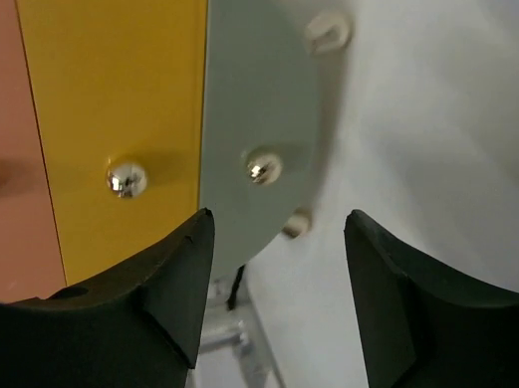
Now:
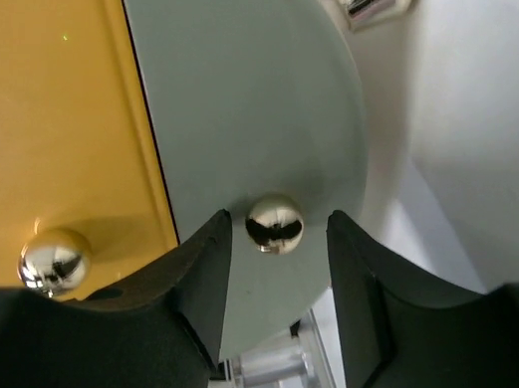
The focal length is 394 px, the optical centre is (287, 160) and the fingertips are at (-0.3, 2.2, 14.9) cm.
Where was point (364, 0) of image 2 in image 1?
[322, 38]
